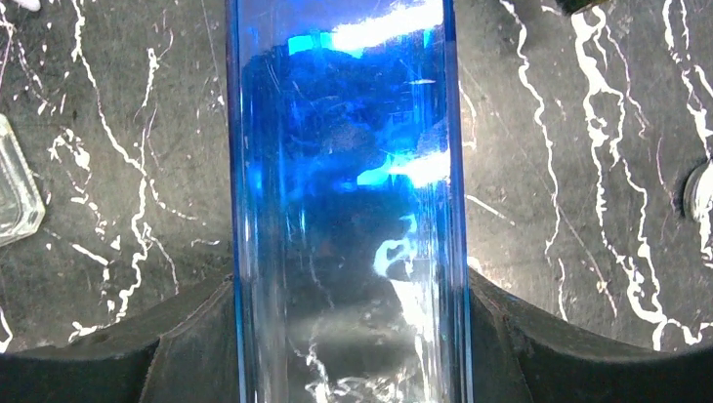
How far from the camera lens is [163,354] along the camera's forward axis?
0.070 metres

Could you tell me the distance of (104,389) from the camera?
54 millimetres

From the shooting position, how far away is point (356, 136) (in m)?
0.104

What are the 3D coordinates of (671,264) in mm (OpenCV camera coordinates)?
(178, 36, 234)

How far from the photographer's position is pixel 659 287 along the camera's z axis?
233 millimetres

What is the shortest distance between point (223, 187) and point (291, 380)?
4.83 inches

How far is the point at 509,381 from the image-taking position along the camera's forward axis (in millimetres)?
82

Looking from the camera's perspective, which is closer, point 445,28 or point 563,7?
point 445,28

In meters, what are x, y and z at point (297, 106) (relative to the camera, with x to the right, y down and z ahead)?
(-0.014, -0.023, 0.104)

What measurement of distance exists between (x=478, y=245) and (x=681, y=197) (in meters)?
0.124

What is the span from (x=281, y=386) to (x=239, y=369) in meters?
0.014

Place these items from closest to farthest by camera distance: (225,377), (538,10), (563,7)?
1. (225,377)
2. (563,7)
3. (538,10)

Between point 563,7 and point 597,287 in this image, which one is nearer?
point 563,7

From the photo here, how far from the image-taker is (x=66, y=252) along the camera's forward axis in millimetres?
195

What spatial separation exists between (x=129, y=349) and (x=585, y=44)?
252 mm

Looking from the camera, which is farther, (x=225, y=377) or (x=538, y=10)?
(x=538, y=10)

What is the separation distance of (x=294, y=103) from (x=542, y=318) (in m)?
0.075

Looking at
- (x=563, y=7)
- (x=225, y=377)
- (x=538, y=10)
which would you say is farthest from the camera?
(x=538, y=10)

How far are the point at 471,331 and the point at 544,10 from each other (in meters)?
0.192

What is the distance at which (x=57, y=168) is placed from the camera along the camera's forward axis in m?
0.195

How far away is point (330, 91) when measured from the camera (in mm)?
105

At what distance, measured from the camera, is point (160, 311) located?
0.092m

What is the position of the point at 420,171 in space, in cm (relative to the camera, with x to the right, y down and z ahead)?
(1.6, -0.7, 10.5)
